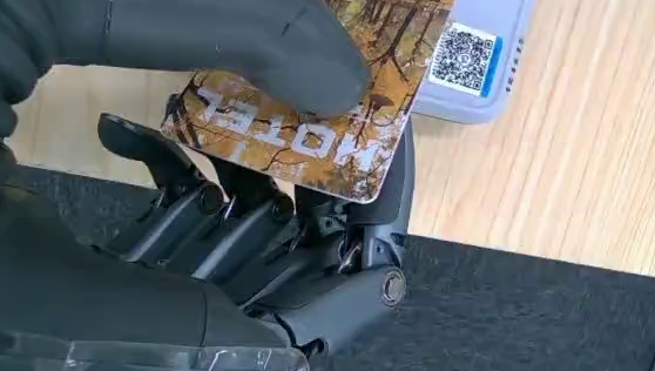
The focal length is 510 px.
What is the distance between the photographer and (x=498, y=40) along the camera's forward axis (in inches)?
6.88

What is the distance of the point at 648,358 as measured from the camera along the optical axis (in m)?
1.194

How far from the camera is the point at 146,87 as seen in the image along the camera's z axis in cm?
19.0

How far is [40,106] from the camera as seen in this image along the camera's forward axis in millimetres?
186

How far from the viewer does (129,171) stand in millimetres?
194
